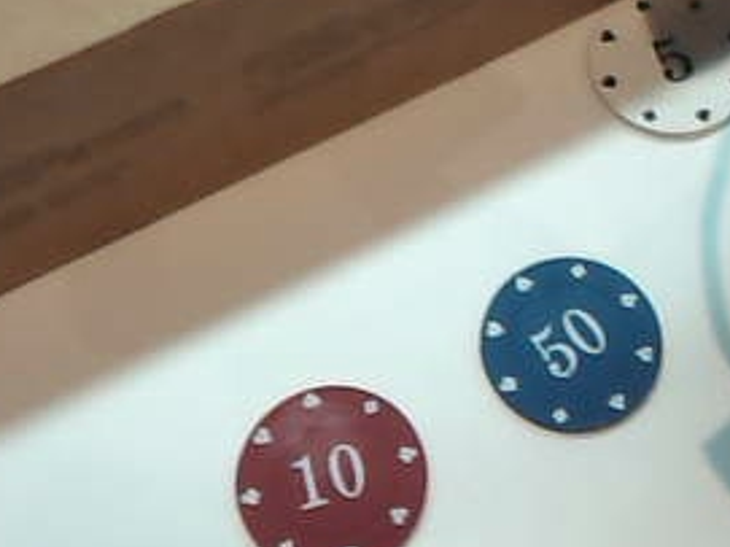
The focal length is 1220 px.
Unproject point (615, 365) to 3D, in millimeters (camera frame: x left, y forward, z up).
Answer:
(-53, 255, -19)

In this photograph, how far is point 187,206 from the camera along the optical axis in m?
0.274

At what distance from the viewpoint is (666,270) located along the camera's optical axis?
26.4 cm

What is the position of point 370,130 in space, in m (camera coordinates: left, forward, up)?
(-0.001, 0.279, 0.033)

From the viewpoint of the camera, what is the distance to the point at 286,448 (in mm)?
252

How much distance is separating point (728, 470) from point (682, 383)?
2.0cm

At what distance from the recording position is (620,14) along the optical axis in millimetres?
288

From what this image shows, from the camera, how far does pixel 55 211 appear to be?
25.0cm

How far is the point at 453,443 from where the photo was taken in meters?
0.252

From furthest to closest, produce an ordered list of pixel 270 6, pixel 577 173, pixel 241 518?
pixel 577 173 > pixel 241 518 > pixel 270 6

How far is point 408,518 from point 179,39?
10.4cm

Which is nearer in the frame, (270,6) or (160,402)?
(270,6)

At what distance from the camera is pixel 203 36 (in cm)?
22.5

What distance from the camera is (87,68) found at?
217 mm

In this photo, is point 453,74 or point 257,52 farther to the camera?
point 453,74

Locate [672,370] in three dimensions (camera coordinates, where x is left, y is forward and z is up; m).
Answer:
(-0.065, 0.256, -0.020)

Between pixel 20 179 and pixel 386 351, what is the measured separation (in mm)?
82

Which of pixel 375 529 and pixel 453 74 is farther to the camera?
pixel 453 74

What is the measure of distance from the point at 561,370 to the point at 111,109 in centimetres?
10.5

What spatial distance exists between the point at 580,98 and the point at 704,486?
92 mm

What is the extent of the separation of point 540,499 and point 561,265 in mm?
51

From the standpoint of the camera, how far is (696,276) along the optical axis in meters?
0.264

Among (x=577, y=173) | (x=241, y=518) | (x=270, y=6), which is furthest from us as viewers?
(x=577, y=173)
